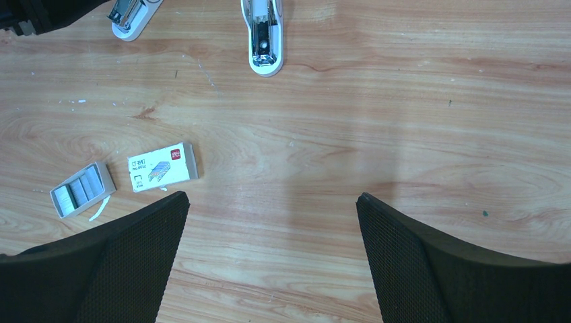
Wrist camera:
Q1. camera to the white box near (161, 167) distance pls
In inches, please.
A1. Around 9.4 inches

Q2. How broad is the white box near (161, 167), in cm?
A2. Around 3.0 centimeters

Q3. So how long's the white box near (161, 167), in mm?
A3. Around 58 millimeters

